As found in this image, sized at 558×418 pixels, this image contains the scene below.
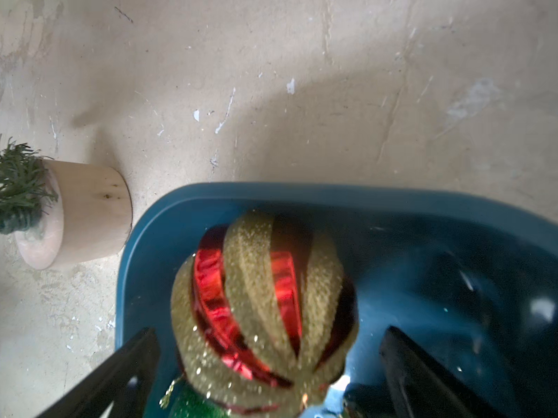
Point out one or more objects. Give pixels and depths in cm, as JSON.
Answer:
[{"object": "red-and-gold striped ornament", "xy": [265, 307], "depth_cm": 7.0}, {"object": "blue tray", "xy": [333, 202], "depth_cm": 6.7}]

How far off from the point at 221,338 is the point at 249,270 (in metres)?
0.020

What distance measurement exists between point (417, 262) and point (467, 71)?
3.33 inches

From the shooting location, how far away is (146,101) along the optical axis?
0.607ft

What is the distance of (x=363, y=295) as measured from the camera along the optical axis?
0.125m

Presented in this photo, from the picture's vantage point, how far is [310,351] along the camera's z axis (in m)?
0.068

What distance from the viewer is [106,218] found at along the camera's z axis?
0.571 ft

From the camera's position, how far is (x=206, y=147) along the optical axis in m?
0.164

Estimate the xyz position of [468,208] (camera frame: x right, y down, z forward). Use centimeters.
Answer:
(4.4, 0.0, 5.7)

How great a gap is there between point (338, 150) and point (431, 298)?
0.267 feet

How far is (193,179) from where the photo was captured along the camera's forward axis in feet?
0.553

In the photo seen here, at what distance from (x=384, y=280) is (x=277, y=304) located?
0.074m

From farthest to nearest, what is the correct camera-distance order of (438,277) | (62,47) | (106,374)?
(62,47)
(438,277)
(106,374)

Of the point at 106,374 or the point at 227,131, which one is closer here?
the point at 106,374

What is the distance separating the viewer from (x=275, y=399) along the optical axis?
66mm

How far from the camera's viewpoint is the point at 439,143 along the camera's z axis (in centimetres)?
11.5

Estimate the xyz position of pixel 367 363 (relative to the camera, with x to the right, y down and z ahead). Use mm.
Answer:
(46, 76, 125)

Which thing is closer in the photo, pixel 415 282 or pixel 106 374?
pixel 106 374
